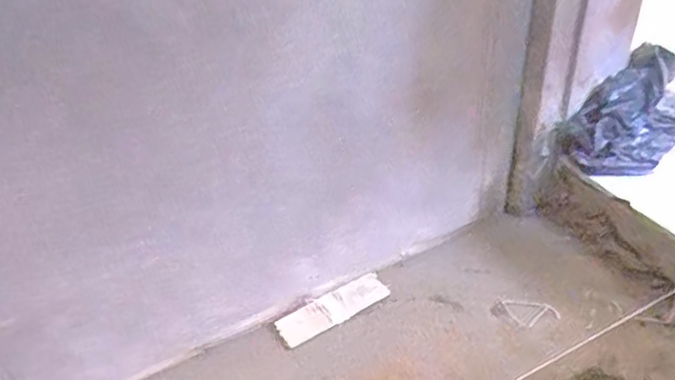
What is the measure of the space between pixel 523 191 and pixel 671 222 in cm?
17.8

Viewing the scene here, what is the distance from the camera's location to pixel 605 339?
0.610 m

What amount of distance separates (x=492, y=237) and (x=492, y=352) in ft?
0.586

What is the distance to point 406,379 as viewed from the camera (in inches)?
25.39

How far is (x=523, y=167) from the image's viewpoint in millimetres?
764

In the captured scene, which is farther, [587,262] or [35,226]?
[587,262]

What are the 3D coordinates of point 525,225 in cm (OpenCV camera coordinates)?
(25.7, 4.8, 77.8)

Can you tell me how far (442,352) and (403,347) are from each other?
0.047 metres

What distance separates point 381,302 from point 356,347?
0.072m

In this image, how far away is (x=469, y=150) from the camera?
749mm

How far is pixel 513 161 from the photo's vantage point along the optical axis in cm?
77.0

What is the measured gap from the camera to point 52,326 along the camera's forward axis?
0.581 metres

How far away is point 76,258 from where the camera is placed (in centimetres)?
55.5

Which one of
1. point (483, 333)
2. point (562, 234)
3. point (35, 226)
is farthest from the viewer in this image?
point (562, 234)

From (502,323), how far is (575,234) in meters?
0.159

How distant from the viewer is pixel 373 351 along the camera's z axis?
0.682 m

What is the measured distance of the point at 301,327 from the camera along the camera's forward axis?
0.714 metres

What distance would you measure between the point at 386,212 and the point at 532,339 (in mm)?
230

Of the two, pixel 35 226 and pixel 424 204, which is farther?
pixel 424 204

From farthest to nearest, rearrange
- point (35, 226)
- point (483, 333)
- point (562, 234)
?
point (562, 234)
point (483, 333)
point (35, 226)

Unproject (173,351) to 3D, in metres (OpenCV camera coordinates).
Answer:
(-0.197, 0.194, 0.684)

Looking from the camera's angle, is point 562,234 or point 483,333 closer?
point 483,333

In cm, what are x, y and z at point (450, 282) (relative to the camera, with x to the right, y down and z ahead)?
(14.7, 12.1, 73.9)
